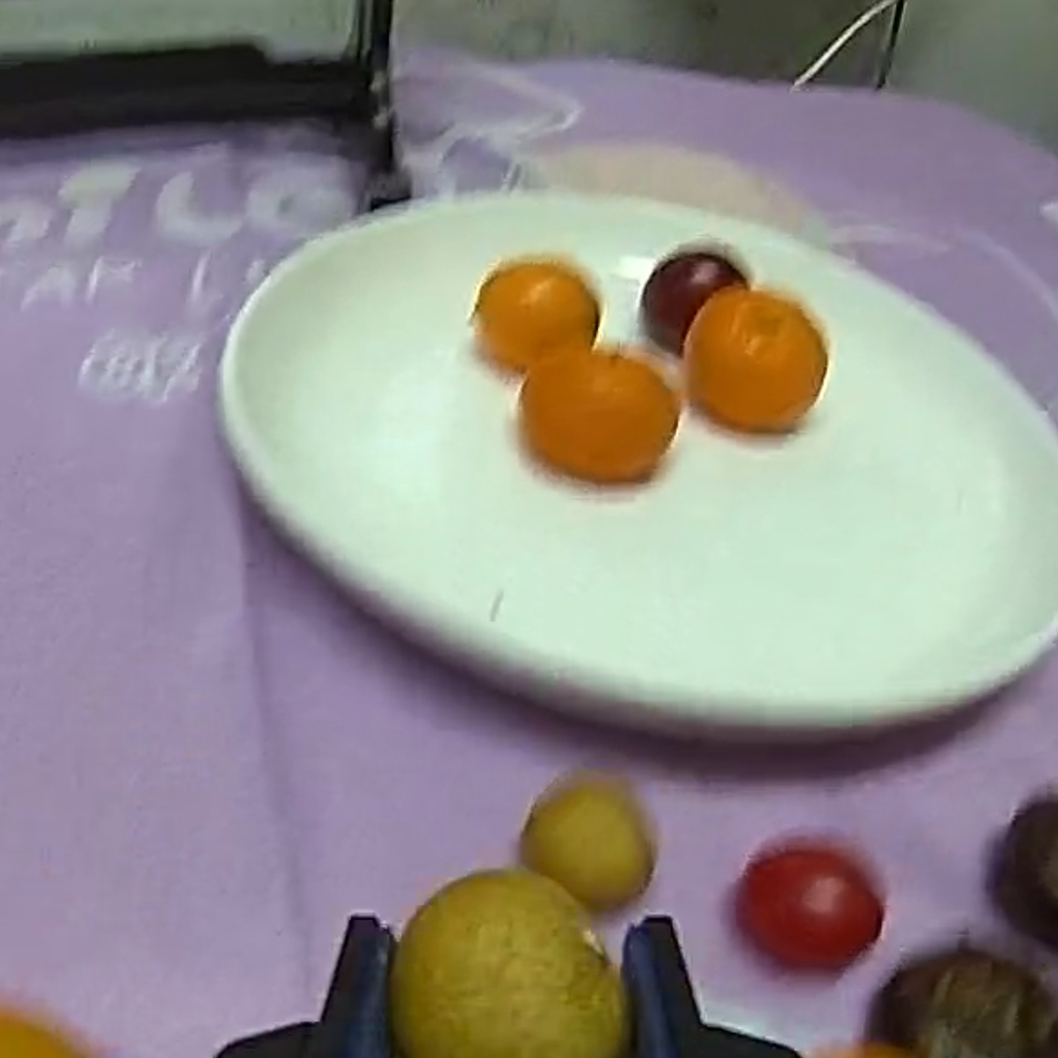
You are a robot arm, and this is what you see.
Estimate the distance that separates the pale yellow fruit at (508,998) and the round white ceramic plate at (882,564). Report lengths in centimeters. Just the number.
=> 24.1
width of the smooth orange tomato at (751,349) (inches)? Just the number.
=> 1.7
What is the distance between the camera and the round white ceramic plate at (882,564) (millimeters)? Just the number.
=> 311
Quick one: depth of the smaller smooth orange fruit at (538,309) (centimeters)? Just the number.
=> 33.0
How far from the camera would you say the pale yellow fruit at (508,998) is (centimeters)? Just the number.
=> 10.6
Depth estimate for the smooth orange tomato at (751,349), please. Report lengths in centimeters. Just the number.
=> 32.4
